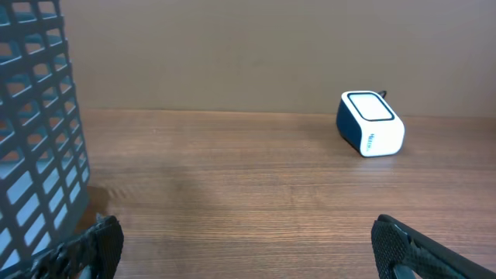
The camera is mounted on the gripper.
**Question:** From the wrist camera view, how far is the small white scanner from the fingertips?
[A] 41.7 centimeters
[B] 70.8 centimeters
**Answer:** [A] 41.7 centimeters

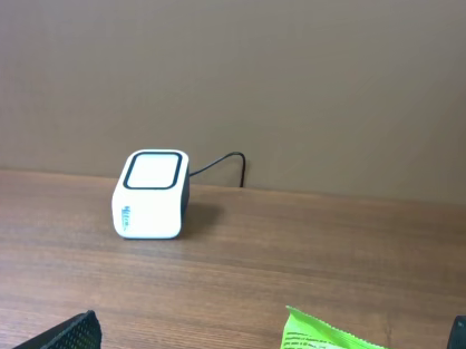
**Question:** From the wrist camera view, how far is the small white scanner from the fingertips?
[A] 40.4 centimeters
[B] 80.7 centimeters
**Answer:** [A] 40.4 centimeters

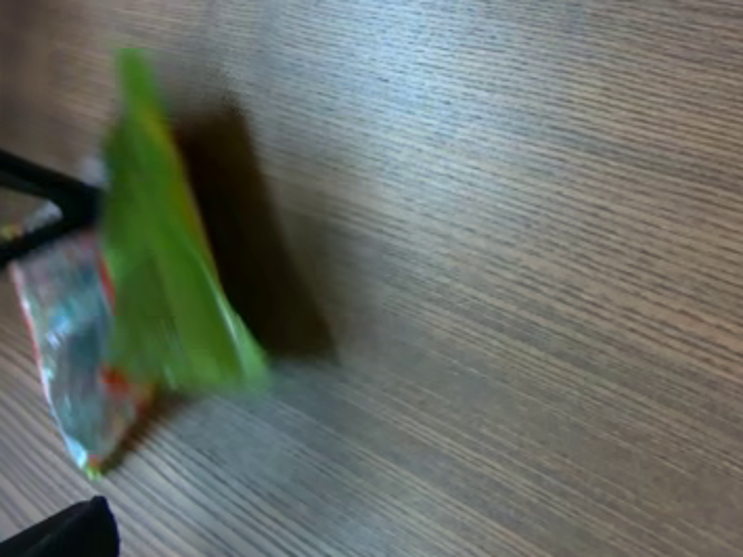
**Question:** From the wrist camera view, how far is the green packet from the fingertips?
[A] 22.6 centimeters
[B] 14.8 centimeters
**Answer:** [A] 22.6 centimeters

